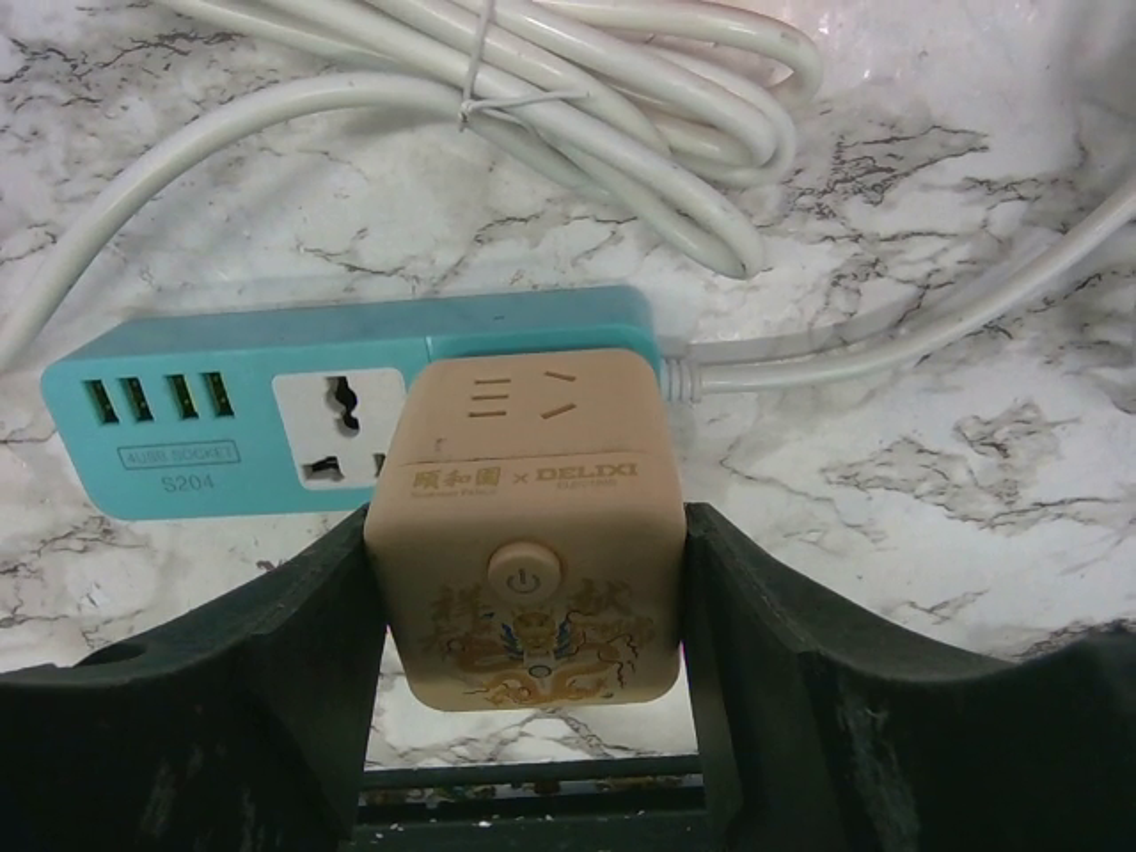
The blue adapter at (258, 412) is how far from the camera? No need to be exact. about 7 inches
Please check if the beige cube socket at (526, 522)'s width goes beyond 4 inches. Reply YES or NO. NO
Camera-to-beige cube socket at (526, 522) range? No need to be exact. about 5 inches
